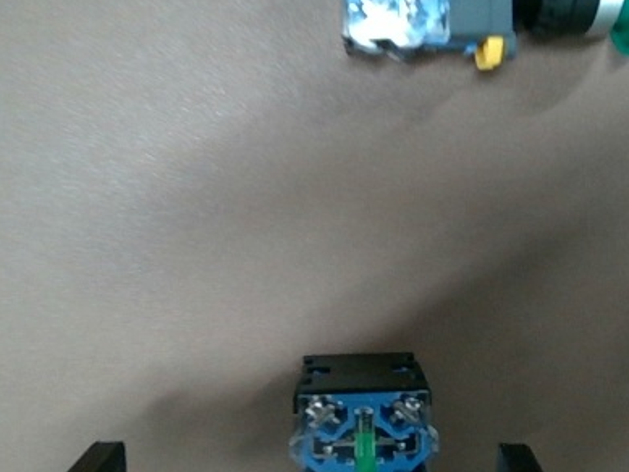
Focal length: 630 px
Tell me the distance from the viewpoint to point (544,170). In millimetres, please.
Approximately 172 mm.

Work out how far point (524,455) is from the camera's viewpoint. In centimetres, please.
Approximately 14.0 cm.

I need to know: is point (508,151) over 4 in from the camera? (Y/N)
Y.

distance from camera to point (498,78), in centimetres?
Approximately 16.8 cm.

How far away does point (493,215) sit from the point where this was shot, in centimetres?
Approximately 17.4 cm.

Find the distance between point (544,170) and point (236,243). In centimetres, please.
Approximately 8.8 cm.

